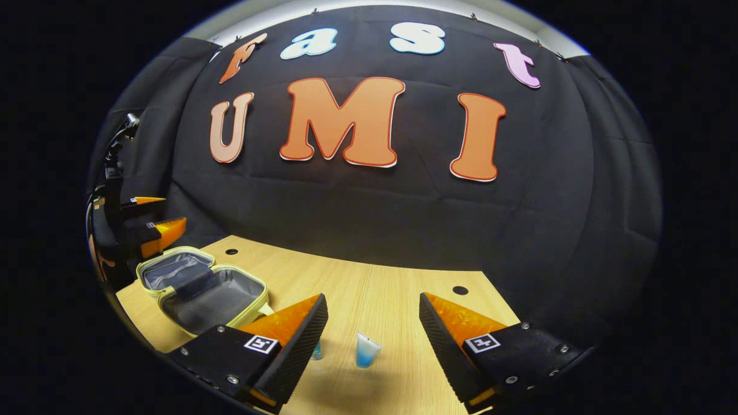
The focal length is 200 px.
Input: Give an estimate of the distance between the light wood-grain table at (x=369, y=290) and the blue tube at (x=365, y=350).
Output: About 30.3 cm
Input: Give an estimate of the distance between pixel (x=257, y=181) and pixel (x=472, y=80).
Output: About 80.7 cm
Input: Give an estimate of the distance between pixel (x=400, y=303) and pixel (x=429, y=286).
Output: About 13.8 cm
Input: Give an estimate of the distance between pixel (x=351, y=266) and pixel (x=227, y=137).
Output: About 74.1 cm
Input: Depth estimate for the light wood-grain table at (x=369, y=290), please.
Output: About 53.7 cm
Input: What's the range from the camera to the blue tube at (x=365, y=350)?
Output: About 23.5 cm
